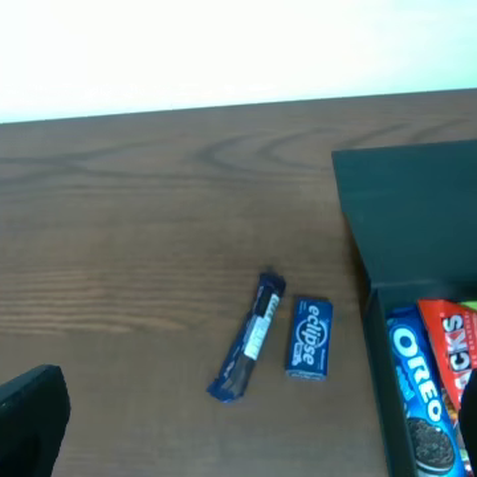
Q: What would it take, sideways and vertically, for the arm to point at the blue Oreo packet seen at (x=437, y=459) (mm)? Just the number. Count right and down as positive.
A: (+147, +245)
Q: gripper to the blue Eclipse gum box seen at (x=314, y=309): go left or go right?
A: right
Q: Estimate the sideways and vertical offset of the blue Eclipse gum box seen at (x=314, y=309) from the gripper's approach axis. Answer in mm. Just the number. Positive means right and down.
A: (+57, +192)
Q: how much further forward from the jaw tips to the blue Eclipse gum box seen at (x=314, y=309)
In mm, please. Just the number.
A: 300
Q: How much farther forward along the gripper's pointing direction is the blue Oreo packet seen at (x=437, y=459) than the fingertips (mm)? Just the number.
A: 165
